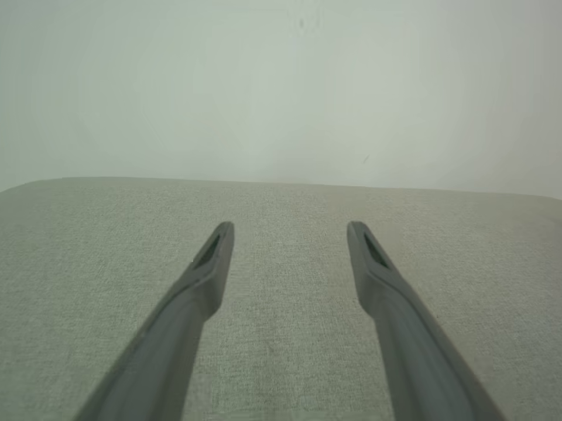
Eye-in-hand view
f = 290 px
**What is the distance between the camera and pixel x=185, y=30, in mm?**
about 466 millimeters

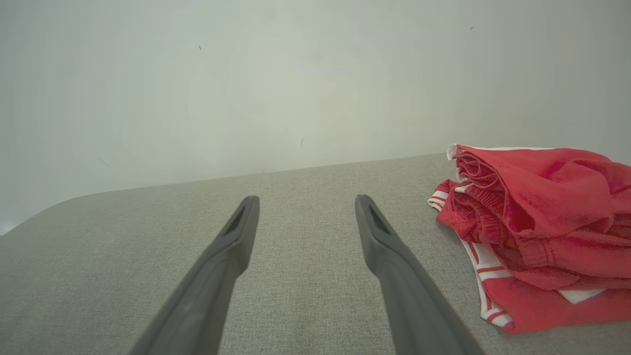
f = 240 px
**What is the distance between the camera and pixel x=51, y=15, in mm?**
about 485 millimeters

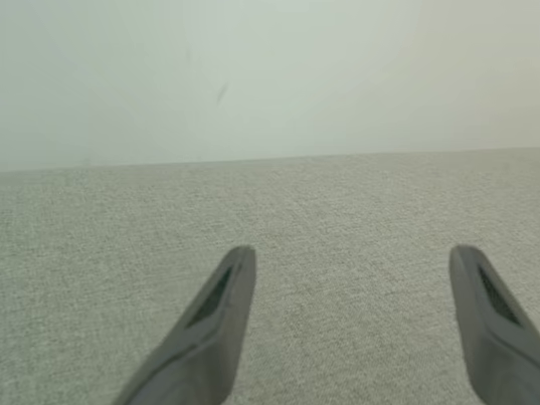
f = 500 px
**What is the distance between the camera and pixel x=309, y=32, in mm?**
about 484 millimeters

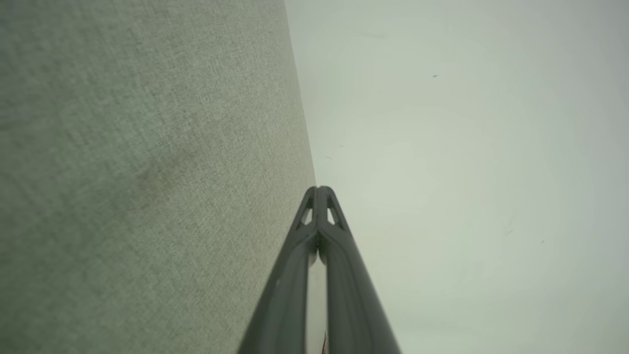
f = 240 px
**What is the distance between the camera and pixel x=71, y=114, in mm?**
about 78 millimeters

